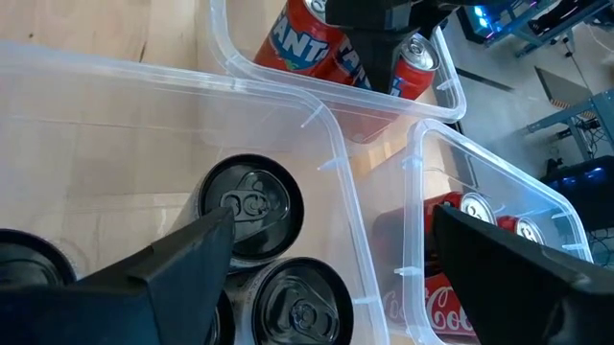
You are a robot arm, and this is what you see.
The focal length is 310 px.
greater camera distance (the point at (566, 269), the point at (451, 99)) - The point at (451, 99)
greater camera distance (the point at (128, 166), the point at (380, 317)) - The point at (128, 166)
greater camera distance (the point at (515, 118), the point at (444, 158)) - The point at (515, 118)
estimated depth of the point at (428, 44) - 293 millimeters
